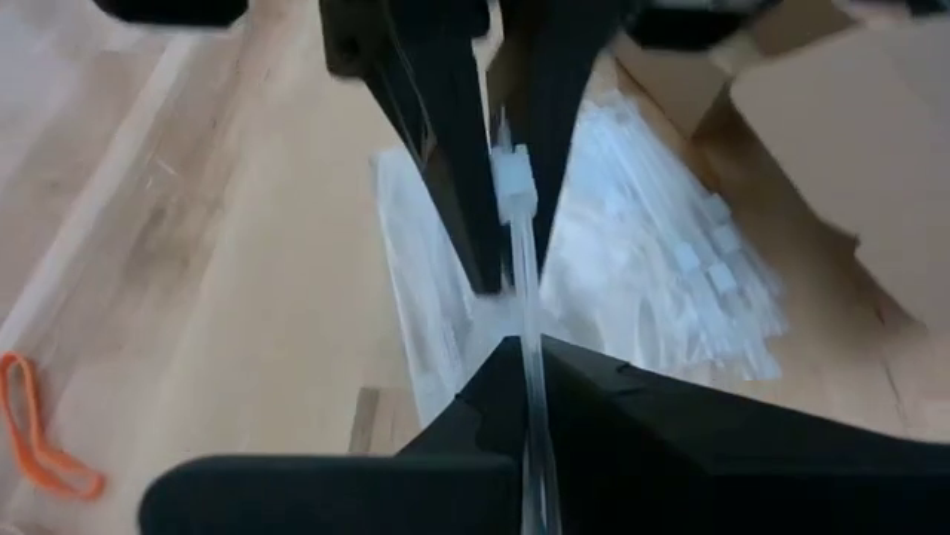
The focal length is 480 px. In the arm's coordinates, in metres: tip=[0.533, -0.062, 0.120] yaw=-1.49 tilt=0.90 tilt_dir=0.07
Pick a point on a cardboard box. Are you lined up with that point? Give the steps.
Cardboard box: pixel (842, 104)
Spot straight below the gripper: (499, 450)
Offset right in the picture ≈ 0.176 m
Offset up in the picture ≈ 0.157 m
Picture right, in the arm's axes = (cos(yaw), sin(yaw)) = (cos(-1.49), sin(-1.49)) = (0.081, -0.997)
Picture up, in the arm's axes = (-sin(yaw), cos(yaw)) = (0.997, 0.081)
Move = offset right · picture right + offset up · picture up = 0.176 · (0.081, -0.997) + 0.157 · (0.997, 0.081) = (0.171, -0.163) m
Target = tip + move = (0.533, -0.062) + (0.171, -0.163) = (0.704, -0.225) m
Length of the move = √(0.171² + (-0.163)²) = 0.236 m
Lined up (within 0.02 m)? 0.236 ≥ 0.02, so no
